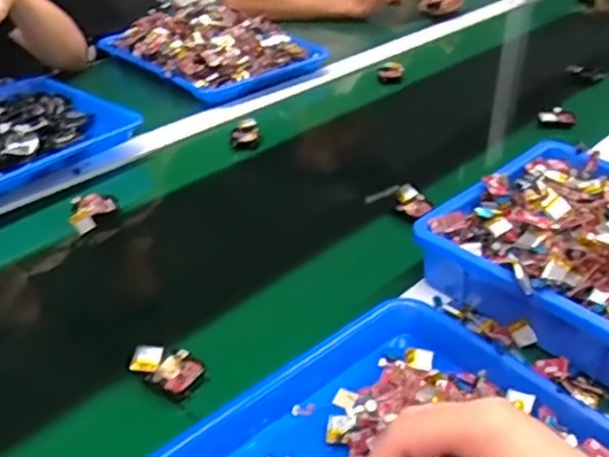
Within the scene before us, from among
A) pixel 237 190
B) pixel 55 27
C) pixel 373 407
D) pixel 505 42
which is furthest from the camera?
pixel 237 190

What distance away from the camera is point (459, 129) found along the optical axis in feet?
4.809

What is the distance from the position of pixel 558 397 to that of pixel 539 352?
2.78 inches

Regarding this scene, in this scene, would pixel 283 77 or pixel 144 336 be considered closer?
pixel 283 77

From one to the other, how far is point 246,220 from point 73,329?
484 mm

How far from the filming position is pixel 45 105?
82.2 centimetres

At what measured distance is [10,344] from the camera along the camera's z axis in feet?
4.717

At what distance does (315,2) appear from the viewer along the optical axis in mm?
1195

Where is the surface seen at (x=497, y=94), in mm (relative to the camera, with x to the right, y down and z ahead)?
(429, -297, 1432)

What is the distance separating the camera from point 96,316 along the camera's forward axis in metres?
1.525

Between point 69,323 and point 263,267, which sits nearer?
point 69,323

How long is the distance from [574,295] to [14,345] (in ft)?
4.145

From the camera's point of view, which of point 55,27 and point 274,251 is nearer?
point 55,27

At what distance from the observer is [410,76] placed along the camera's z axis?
54.86 inches

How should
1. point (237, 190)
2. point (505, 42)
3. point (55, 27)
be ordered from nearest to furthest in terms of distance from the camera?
point (55, 27) < point (505, 42) < point (237, 190)

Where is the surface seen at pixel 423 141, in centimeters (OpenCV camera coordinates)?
(27.5, -20.1, 150.0)

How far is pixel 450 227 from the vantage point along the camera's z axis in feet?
1.839

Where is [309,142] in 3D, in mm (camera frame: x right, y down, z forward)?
(12, -210, 1601)

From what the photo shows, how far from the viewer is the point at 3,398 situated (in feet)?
4.696

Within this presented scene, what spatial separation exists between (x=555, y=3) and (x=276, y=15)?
0.598 metres

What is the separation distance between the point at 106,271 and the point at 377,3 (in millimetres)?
843

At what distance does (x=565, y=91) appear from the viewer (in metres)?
1.460

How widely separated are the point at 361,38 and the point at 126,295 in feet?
2.650
